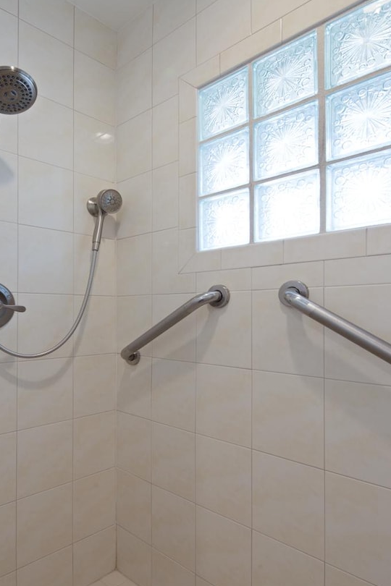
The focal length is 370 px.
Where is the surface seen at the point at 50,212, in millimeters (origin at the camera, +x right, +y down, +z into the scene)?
(-512, -284, 1304)

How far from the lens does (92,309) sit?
1409mm

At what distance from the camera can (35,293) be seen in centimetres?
126

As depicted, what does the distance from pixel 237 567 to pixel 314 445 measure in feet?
1.56

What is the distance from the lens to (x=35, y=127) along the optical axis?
128cm

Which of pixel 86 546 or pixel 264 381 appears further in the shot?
pixel 86 546

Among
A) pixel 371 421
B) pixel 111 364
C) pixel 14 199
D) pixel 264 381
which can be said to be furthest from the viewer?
pixel 111 364

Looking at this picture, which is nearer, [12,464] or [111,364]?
[12,464]

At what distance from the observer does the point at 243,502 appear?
105 cm

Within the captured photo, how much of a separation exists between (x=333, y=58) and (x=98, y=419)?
1379mm

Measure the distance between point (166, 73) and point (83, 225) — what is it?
0.62 metres

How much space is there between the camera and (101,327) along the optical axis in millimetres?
1432

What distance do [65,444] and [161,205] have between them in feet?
3.04

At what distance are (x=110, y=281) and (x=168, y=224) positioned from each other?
0.36 meters

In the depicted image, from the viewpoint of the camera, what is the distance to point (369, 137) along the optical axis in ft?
2.94

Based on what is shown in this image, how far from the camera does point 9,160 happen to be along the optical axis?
1.21m

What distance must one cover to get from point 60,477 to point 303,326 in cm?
101

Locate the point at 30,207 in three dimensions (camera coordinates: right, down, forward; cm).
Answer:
(-56, -29, 126)

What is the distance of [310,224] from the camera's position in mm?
979

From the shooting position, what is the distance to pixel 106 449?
4.68 ft

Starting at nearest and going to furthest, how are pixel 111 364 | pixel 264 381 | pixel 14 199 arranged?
pixel 264 381, pixel 14 199, pixel 111 364

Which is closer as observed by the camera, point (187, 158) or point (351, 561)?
point (351, 561)

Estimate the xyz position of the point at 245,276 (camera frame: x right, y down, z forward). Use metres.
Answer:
(0.15, -0.05, 1.07)
